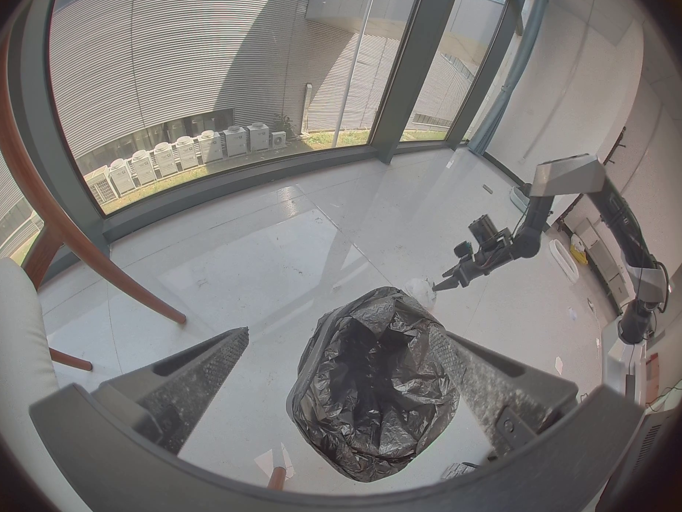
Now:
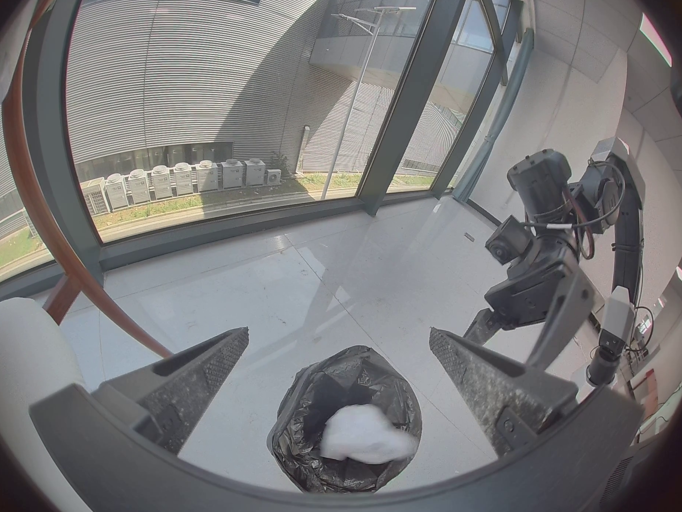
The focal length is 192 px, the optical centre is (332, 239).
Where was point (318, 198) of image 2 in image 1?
[328, 149]
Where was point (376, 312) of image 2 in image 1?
[397, 260]
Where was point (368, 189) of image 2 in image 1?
[380, 139]
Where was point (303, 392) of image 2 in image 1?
[328, 341]
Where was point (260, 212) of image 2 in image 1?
[267, 163]
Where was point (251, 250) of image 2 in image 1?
[261, 202]
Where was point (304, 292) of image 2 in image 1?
[320, 241]
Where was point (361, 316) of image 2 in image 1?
[381, 265]
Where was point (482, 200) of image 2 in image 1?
[499, 154]
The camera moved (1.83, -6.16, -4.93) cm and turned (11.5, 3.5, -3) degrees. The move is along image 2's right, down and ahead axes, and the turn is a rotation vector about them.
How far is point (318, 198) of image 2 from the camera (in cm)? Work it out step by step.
Same point in image 1: (328, 149)
Lens distortion: small
Corrected for the turn = (328, 149) rotated by (-11.5, -3.5, 3) degrees = (320, 192)
Shift in y = 192 - 198 = -6 px, too small to triangulate
Estimated depth ≈ 109.2 cm
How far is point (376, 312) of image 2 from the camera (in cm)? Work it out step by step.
Same point in image 1: (397, 260)
Lens distortion: small
Corrected for the turn = (397, 260) rotated by (-11.5, -3.5, 3) degrees = (385, 303)
Shift in x = 385 - 376 = 9 px, too small to triangulate
Estimated depth ≈ 73.9 cm
